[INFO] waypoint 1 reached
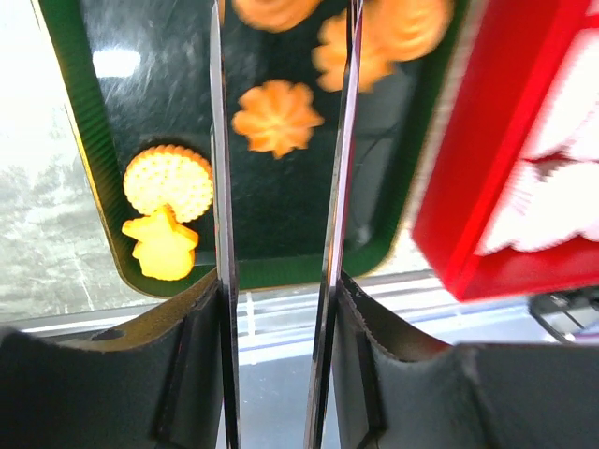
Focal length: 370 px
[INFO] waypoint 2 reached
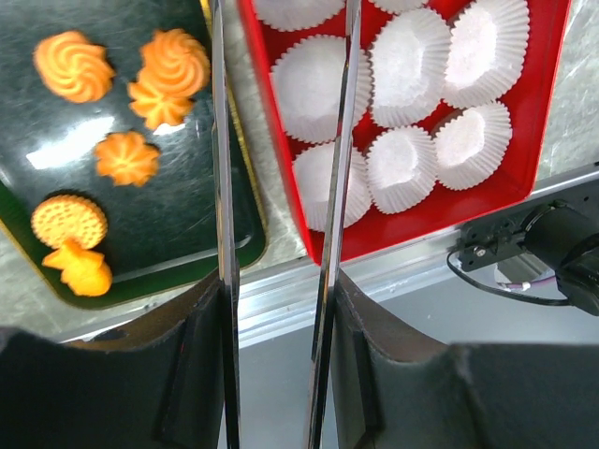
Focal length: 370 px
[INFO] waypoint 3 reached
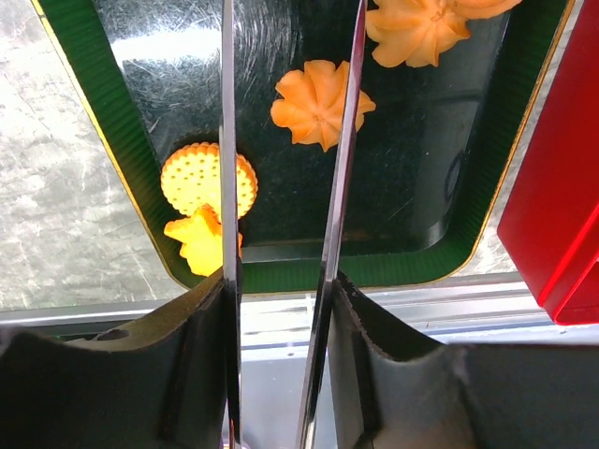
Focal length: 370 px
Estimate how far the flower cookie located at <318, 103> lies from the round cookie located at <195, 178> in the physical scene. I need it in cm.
I'd say 7.1 cm.
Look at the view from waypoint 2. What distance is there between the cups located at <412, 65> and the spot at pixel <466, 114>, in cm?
About 6.5 cm apart.
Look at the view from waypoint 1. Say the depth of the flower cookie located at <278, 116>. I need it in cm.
About 18.7 cm from the camera.
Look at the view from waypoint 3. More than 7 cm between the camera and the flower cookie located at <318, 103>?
Yes
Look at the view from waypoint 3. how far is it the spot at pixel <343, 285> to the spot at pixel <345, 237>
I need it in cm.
Around 11.7 cm, point to point.
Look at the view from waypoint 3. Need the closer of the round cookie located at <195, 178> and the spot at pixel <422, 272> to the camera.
I'd say the round cookie located at <195, 178>.
